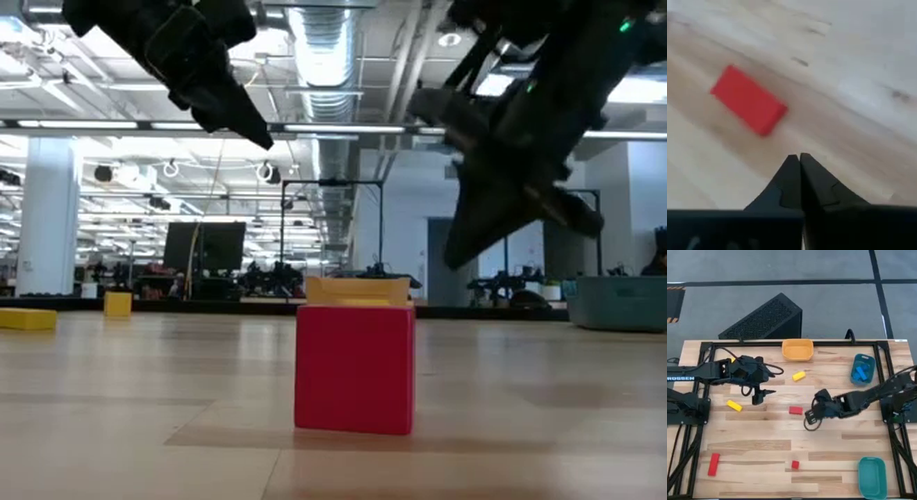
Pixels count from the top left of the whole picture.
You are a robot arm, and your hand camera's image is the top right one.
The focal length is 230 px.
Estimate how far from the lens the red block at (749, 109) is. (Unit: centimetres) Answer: 18 centimetres
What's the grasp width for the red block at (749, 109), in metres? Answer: 0.03 metres
